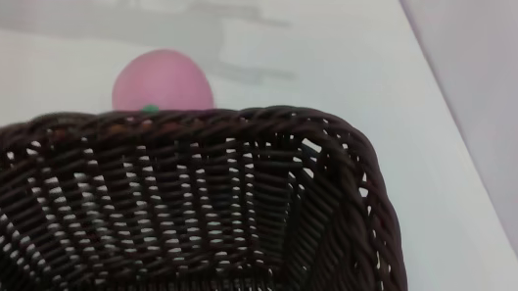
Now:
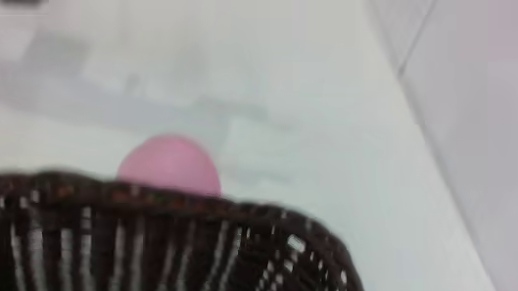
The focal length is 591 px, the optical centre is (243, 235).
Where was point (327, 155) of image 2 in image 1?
[323, 49]
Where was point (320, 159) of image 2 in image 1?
[316, 54]
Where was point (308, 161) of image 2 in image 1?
[304, 57]
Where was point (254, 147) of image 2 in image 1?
[248, 48]
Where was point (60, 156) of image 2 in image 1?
[58, 76]
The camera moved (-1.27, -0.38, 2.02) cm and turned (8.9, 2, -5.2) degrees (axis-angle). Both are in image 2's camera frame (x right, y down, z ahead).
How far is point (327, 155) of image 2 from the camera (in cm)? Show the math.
In image 1: (323, 49)
Lens distortion: small
Corrected for the turn = (323, 49) rotated by (-8.9, -2, 5.2) degrees = (311, 153)
Shift in x = 311 - 327 = -16 px
Pixels from centre = 311 - 243 = 68 px
Depth = (focal length * move right - pixels from centre * move ahead) / shift = (591 * (-1.27) - 68 * 2.02) / (-16) = (-750.57 - 137.36) / (-16) = -887.93 / (-16) = 55.5 cm
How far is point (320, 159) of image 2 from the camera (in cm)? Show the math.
In image 1: (316, 54)
Lens distortion: small
Corrected for the turn = (316, 54) rotated by (-8.9, -2, 5.2) degrees = (304, 157)
Shift in x = 304 - 320 = -16 px
Pixels from centre = 304 - 243 = 61 px
Depth = (focal length * move right - pixels from centre * move ahead) / shift = (591 * (-1.27) - 61 * 2.02) / (-16) = (-750.57 - 123.22) / (-16) = -873.79 / (-16) = 54.6 cm
